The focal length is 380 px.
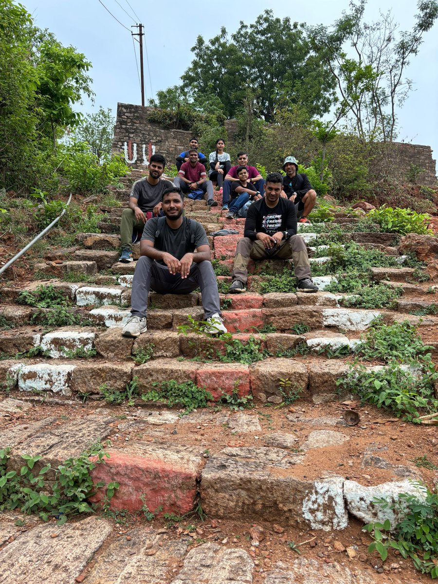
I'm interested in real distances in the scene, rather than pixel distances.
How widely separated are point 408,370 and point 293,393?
78 cm

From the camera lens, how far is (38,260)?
463 centimetres

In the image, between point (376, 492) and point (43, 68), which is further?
point (43, 68)

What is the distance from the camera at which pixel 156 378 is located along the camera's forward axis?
2789 mm

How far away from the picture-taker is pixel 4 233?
4.77 meters

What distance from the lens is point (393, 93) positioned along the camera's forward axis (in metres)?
13.7

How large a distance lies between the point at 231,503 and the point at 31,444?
118 cm

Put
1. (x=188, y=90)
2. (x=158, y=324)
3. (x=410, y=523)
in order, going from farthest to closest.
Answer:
(x=188, y=90), (x=158, y=324), (x=410, y=523)

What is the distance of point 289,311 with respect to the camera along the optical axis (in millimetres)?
3418

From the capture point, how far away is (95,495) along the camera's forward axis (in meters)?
1.89

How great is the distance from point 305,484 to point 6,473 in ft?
5.00

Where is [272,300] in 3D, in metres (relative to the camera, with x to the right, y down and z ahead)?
(0.52, 0.08, 3.67)

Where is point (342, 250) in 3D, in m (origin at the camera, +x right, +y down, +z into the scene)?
(1.43, -0.48, 4.36)

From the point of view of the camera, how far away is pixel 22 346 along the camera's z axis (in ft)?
10.6

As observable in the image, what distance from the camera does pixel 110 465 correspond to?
1.90 meters

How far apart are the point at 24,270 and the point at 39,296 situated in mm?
772

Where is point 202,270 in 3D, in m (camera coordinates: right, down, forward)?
(-0.16, -0.20, 3.48)

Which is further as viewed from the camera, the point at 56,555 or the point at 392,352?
the point at 392,352

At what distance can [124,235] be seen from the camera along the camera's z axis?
4.74 metres

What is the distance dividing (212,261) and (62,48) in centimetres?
548

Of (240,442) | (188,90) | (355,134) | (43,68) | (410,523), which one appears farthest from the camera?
(188,90)

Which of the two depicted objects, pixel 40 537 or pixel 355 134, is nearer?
pixel 40 537

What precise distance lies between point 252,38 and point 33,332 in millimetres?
25214
